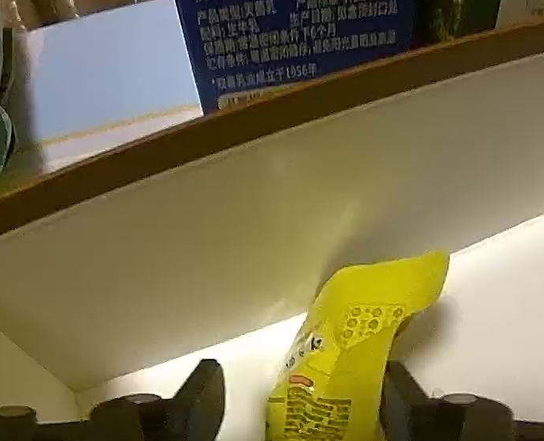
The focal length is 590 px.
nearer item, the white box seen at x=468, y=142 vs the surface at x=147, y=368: The white box seen at x=468, y=142
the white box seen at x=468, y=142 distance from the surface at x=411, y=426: 107 millimetres
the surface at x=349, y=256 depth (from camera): 204 millimetres
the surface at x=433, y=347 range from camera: 214 millimetres
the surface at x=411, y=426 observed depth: 97 millimetres
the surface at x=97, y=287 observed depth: 168 millimetres
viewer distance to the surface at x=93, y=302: 172 millimetres
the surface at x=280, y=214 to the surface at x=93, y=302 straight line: 62 millimetres
